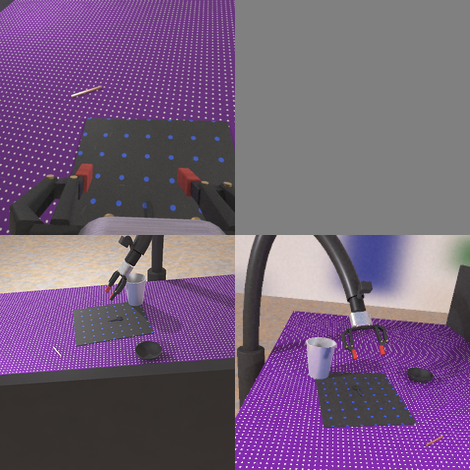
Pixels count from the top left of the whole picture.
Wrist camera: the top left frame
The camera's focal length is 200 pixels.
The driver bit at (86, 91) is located 10.4 inches from the end effector's fingertips.
